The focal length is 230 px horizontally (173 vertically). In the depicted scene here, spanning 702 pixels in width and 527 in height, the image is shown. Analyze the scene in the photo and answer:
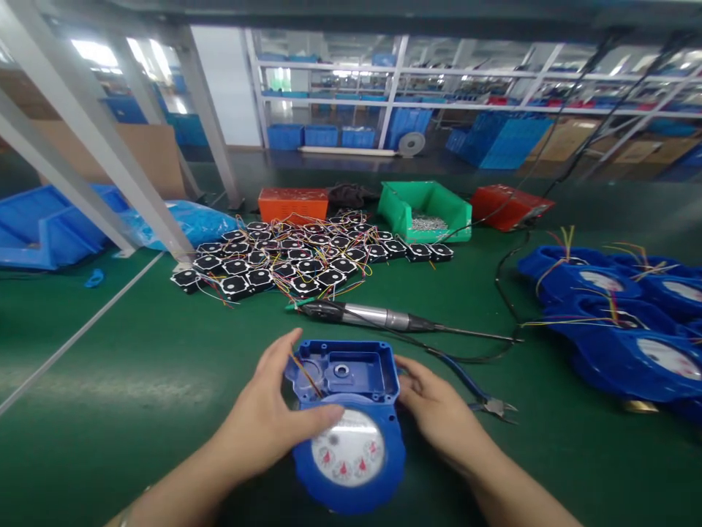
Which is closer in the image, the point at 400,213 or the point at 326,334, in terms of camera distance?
the point at 326,334

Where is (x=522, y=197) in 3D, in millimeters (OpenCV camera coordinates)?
(437, -227, 648)

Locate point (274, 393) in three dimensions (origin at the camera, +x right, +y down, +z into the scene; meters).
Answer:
(-0.063, 0.141, 0.183)

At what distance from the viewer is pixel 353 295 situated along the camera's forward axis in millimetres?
427

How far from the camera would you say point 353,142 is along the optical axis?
404.3 cm

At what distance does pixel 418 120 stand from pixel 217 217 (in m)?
4.507

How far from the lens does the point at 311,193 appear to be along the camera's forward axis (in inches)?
22.55

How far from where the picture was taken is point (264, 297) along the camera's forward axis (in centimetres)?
39.4

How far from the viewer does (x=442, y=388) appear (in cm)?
23.4

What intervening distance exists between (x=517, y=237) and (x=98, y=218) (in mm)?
970

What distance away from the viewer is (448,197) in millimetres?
599

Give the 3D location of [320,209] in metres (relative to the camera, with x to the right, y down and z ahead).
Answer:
(-0.076, -0.175, 0.562)

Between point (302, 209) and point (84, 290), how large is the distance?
0.461 metres

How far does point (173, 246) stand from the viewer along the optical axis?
40.4 cm

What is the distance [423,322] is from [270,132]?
5.309 meters

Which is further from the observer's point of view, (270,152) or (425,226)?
(270,152)

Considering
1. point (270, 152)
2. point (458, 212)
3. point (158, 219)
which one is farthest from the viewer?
point (270, 152)

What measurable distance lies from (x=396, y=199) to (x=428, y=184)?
6.21 inches

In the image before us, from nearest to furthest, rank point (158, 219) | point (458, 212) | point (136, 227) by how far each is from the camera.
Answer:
1. point (158, 219)
2. point (136, 227)
3. point (458, 212)

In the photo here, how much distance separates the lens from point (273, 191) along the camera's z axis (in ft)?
1.837

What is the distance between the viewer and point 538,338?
38.5 cm

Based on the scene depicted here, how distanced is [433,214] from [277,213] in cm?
42.3
